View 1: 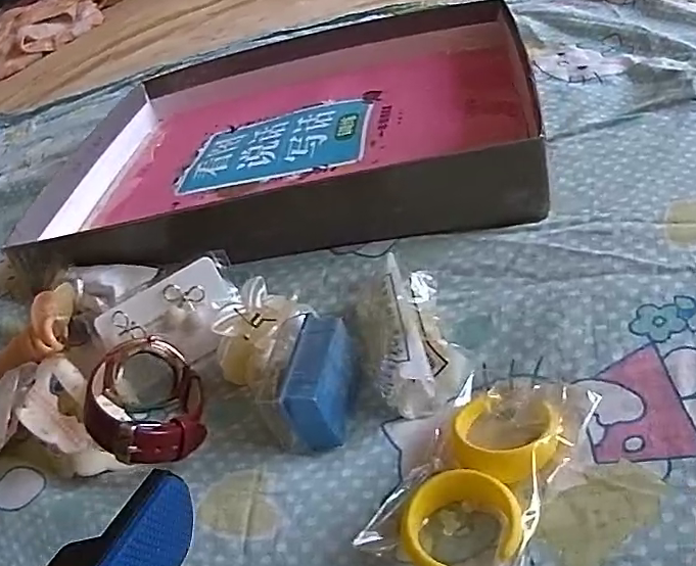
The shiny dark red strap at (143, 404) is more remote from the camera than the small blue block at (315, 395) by 58 millimeters.
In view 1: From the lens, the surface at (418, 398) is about 217 millimeters away.
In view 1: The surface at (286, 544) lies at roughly 199 millimeters from the camera.
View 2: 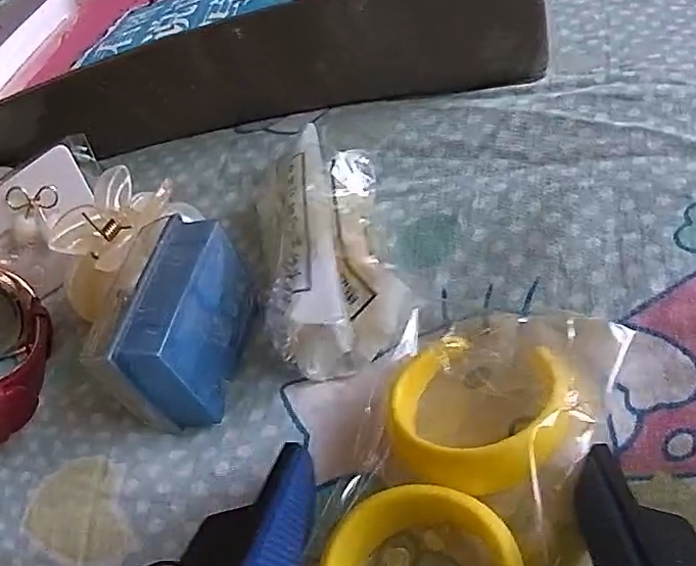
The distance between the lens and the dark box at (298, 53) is 181 millimeters.
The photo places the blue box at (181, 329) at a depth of 132 millimeters.
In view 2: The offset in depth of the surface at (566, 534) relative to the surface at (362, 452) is -28 millimeters.
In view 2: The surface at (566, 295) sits 133 millimeters from the camera.
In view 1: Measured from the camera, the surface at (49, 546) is 225 millimeters away.
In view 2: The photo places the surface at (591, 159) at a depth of 152 millimeters.
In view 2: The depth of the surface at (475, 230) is 152 millimeters.
